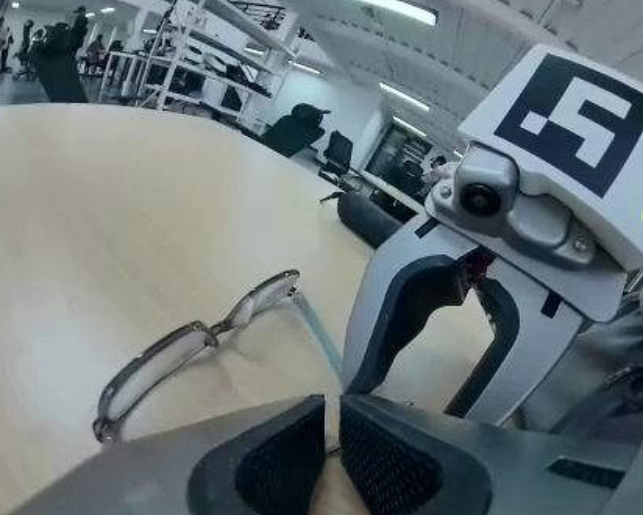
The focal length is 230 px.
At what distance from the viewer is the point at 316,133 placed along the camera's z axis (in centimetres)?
152.0

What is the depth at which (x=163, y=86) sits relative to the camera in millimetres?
2118

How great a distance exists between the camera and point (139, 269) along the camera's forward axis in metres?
0.139

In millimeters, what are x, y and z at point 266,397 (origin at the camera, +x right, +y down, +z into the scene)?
(-33, 81, 122)

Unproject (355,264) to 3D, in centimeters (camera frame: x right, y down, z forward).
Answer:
(4.3, 0.9, 29.8)

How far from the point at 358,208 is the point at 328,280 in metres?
0.192

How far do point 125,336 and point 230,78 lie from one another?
386.5cm

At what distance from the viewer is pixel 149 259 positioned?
0.150 meters

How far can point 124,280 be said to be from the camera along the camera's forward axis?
4.97 inches

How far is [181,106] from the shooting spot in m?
2.499

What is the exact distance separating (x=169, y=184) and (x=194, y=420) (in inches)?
10.18

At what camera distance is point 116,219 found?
164 millimetres

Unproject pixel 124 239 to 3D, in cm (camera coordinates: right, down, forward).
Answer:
(-15.1, -1.7, 15.2)

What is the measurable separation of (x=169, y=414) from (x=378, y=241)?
34.2cm

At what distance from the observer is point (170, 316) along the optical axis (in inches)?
4.90

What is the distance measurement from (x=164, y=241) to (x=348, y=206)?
0.957ft

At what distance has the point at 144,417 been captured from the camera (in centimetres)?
8.7
